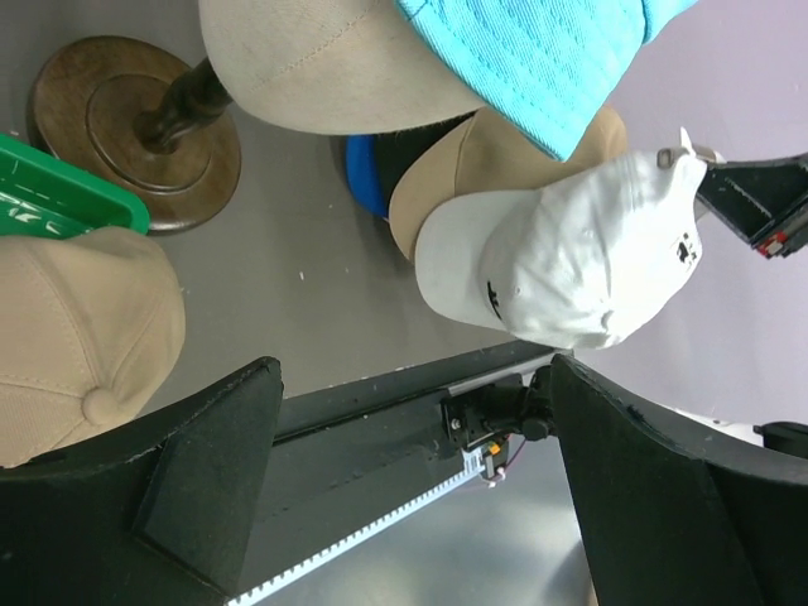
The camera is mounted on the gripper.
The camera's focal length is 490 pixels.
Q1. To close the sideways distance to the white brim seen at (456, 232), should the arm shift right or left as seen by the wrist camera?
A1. right

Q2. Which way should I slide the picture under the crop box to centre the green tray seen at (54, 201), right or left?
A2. right

